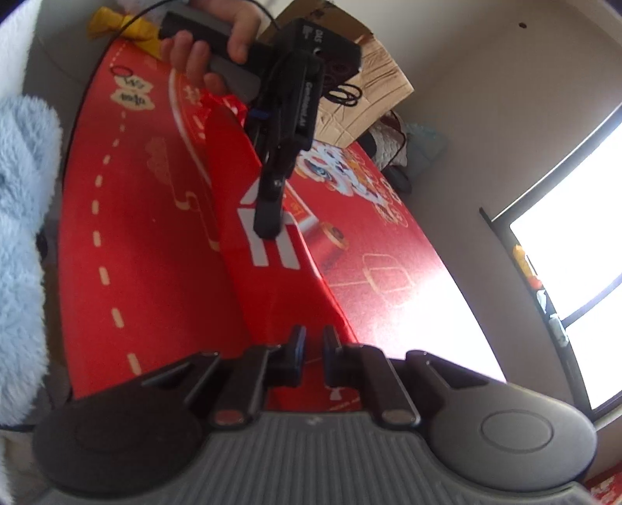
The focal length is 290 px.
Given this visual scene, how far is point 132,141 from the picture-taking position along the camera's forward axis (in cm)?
21.0

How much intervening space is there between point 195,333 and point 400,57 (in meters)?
1.58

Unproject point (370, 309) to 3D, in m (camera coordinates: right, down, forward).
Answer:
(0.066, 0.049, 0.326)

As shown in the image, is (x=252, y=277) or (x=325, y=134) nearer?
(x=252, y=277)

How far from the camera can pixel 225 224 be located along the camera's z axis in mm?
215

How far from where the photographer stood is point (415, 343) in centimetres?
35.6

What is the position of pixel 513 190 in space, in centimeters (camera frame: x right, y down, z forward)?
(104.4, -39.5, 120.6)

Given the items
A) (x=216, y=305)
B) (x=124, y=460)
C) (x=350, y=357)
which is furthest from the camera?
(x=216, y=305)

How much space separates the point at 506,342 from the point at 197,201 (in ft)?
5.14

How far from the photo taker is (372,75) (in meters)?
0.46

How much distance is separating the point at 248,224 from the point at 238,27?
6.31 inches

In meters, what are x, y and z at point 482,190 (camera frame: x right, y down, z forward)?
(0.894, -0.402, 1.303)

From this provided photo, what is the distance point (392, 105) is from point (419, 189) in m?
0.99

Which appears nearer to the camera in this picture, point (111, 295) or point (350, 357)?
point (350, 357)

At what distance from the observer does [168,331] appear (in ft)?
0.50

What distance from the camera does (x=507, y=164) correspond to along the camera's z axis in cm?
121.2

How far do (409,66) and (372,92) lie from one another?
108.0cm

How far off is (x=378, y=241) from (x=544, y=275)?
1354mm

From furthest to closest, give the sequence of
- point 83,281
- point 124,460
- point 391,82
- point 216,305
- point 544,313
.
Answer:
point 544,313, point 391,82, point 216,305, point 83,281, point 124,460

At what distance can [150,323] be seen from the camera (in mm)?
147

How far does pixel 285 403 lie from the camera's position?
156mm

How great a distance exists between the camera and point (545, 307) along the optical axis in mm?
1113
